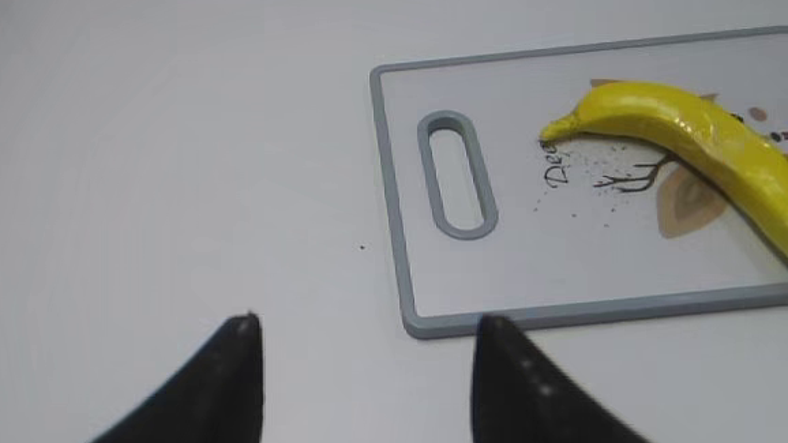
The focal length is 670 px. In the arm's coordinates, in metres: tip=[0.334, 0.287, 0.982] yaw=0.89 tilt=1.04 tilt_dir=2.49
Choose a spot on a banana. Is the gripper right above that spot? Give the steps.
Banana: at (740, 161)
Where the gripper would land: below the picture
Error right in the picture ≈ 0.213 m
Error up in the picture ≈ 0.212 m
Picture right, in the arm's axes = (cos(yaw), sin(yaw)) = (cos(0.89), sin(0.89)) = (0.629, 0.777)
Picture up, in the arm's axes = (-sin(yaw), cos(yaw)) = (-0.777, 0.629)
Move = error right * picture right + error up * picture up = 0.213 * (0.629, 0.777) + 0.212 * (-0.777, 0.629) = (-0.031, 0.299) m
Goal = tip + move = (0.334, 0.287) + (-0.031, 0.299) = (0.303, 0.586) m
Distance to move = sqrt((-0.031)^2 + 0.299^2) = 0.301 m
Lined up (within 0.02 m)? 0.301 >= 0.02, so no
